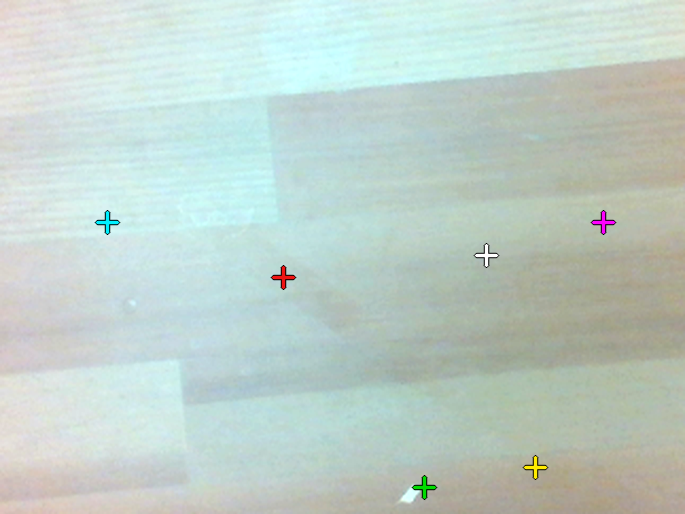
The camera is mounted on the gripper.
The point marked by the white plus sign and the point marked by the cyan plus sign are 5 in apart.
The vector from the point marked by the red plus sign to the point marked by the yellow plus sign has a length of 4 in.
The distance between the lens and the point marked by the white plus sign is 17 in.
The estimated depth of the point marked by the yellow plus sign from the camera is 17 in.
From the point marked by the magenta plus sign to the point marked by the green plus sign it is 4 in.
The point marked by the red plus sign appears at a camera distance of 17 in.
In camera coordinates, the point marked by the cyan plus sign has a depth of 17 in.
